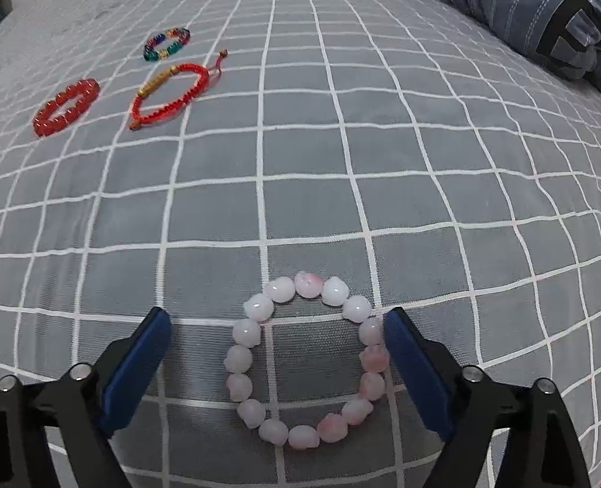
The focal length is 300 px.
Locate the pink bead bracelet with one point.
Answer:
(306, 362)

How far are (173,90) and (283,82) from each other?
82 millimetres

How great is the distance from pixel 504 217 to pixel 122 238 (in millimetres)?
213

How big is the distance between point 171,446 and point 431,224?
161 mm

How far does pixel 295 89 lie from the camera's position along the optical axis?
183 millimetres

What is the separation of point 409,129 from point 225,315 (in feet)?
0.500

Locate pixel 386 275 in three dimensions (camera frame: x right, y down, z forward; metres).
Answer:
(0.039, 0.014, 0.131)

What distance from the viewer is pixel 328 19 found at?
0.833 feet

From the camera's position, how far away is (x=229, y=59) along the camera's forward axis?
205 mm

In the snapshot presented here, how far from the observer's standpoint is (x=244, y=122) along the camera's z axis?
168mm

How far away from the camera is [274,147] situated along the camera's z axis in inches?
6.28

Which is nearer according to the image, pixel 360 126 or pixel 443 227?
pixel 443 227

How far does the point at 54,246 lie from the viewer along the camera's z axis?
0.420 feet

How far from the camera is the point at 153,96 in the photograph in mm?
181

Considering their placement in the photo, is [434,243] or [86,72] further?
[86,72]

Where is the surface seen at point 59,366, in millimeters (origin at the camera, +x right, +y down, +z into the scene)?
(-118, 64, 101)

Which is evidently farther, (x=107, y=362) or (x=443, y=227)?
(x=443, y=227)

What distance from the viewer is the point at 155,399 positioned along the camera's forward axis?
104 millimetres
